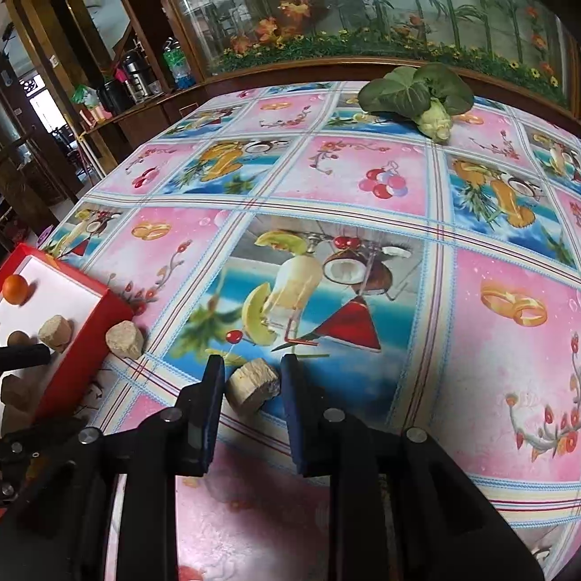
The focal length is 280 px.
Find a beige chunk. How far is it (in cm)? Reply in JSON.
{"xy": [253, 389], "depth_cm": 11.0}
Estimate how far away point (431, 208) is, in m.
0.160
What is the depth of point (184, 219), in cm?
23.2
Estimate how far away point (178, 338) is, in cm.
15.9
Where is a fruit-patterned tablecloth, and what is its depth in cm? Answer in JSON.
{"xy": [477, 313], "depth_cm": 11.0}
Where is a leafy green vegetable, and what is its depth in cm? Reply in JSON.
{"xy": [418, 96], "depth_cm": 19.1}
